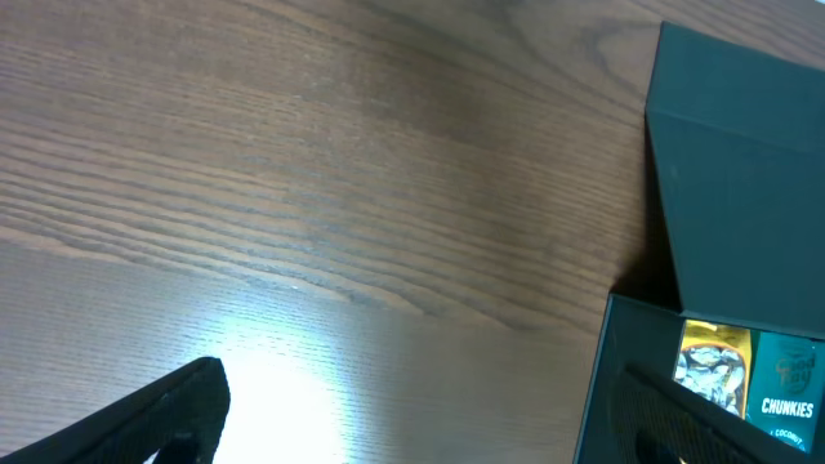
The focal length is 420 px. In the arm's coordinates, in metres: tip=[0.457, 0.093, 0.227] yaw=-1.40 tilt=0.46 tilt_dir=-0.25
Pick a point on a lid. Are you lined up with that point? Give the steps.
Lid: pixel (735, 98)
Spot straight below the gripper: (353, 265)
Gap right in the picture ≈ 0.346 m
Gap up in the picture ≈ 0.150 m
Picture right, in the arm's axes = (cos(yaw), sin(yaw)) = (cos(-1.40), sin(-1.40)) = (0.170, -0.985)
Picture up, in the arm's axes = (-sin(yaw), cos(yaw)) = (0.985, 0.170)
Move = gap right * picture right + gap up * picture up = 0.346 * (0.170, -0.985) + 0.150 * (0.985, 0.170) = (0.207, -0.315) m
Target = tip + move = (0.457, 0.093) + (0.207, -0.315) = (0.664, -0.222) m
Length of the move = sqrt(0.207^2 + (-0.315)^2) = 0.377 m
Lined up (within 0.02 m)? 0.377 >= 0.02, so no
